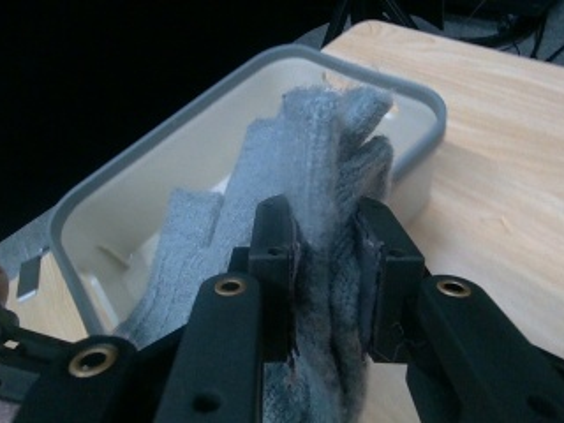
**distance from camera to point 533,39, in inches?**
51.3 in

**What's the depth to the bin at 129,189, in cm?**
33.2 cm

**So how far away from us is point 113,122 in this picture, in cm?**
112.9 cm

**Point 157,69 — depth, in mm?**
1131 mm

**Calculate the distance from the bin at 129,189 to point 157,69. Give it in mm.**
925 mm

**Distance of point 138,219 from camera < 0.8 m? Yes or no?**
yes

